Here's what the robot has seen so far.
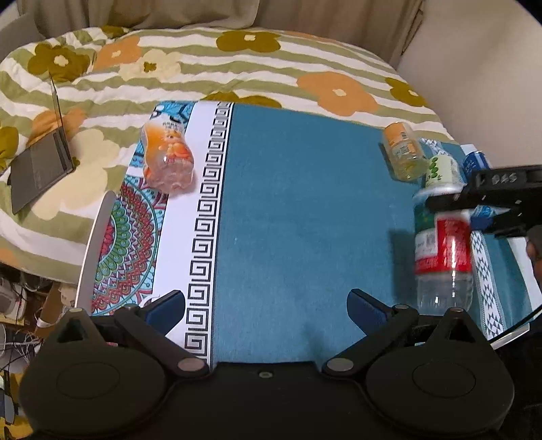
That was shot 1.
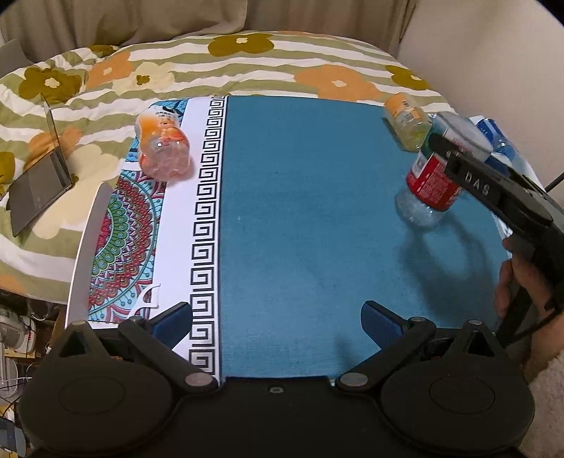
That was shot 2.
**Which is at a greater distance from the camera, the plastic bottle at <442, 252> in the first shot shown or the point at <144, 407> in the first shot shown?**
The plastic bottle at <442, 252> in the first shot shown.

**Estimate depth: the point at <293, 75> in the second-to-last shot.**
72.8 centimeters.

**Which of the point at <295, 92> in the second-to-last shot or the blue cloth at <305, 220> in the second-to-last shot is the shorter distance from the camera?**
The blue cloth at <305, 220> in the second-to-last shot.

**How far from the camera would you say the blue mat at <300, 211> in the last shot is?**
26.6 centimeters.

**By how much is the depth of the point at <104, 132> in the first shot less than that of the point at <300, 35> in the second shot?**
33.9 centimeters.

